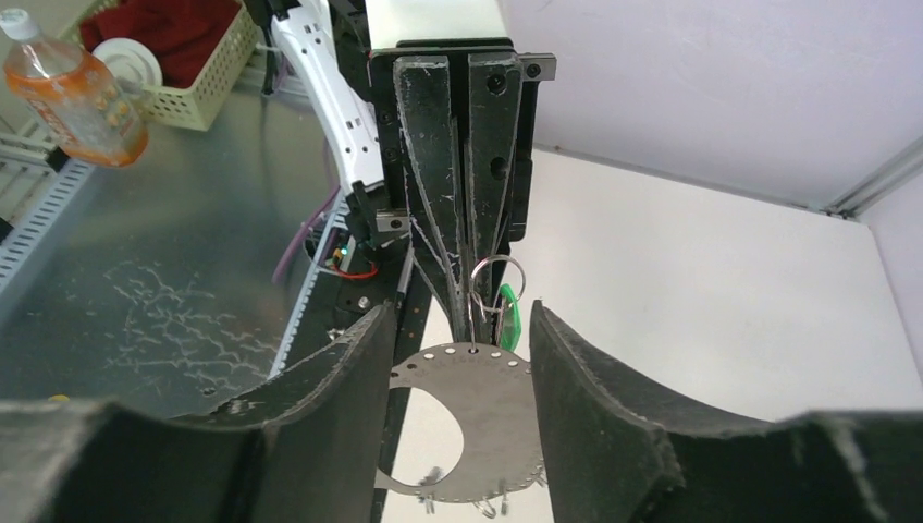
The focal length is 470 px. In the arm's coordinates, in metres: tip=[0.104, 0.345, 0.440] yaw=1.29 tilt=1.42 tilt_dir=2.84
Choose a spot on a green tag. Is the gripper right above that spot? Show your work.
Green tag: at (511, 326)
Where the gripper would land: (447, 354)
Error right in the image ~ 0.026 m
Error up in the image ~ 0.014 m
Image right, in the arm's axes = (cos(yaw), sin(yaw)) = (cos(1.29), sin(1.29)) = (0.277, 0.961)
Image up, in the arm's axes = (-sin(yaw), cos(yaw)) = (-0.961, 0.277)
Move = error right * image right + error up * image up = 0.026 * (0.277, 0.961) + 0.014 * (-0.961, 0.277) = (-0.006, 0.029) m
Goal = tip + move = (0.104, 0.345) + (-0.006, 0.029) = (0.098, 0.374) m
Distance to move = sqrt((-0.006)**2 + 0.029**2) = 0.030 m
Lined up (within 0.02 m)? 0.030 >= 0.02, so no
